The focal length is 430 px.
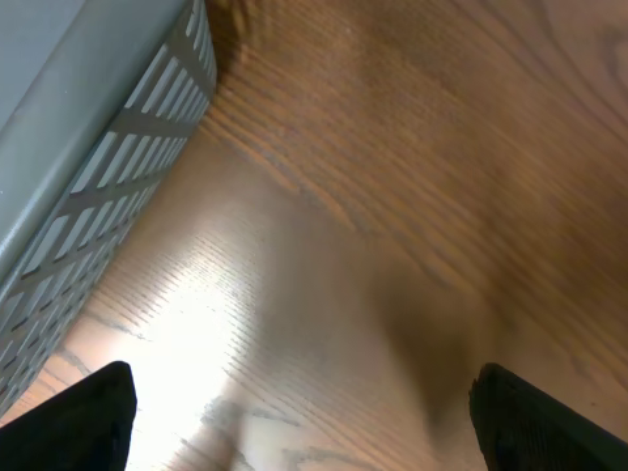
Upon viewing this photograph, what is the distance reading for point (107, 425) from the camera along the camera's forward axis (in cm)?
8.7

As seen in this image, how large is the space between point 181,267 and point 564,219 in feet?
1.14

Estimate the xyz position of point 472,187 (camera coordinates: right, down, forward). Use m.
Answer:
(0.140, -0.042, 0.378)

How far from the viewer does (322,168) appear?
369mm

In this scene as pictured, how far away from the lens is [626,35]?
0.37 metres

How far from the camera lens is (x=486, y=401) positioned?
92 mm

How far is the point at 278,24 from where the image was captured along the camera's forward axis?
35.0 centimetres

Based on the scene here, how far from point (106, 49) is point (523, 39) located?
0.36 metres

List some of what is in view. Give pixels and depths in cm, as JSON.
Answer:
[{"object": "grey slatted basket", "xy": [50, 170], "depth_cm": 10.9}]

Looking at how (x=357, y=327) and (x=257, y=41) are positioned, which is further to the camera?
(x=357, y=327)

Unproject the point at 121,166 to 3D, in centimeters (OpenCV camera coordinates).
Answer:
(-8.7, -3.1, 18.8)

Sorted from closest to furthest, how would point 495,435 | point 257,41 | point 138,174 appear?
1. point 495,435
2. point 138,174
3. point 257,41

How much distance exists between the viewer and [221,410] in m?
0.40

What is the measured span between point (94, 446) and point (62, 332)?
29.8 centimetres

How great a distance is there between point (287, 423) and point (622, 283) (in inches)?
13.34

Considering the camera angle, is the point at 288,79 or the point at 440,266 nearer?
the point at 288,79

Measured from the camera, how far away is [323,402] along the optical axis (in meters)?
0.40

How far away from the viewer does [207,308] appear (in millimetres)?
382
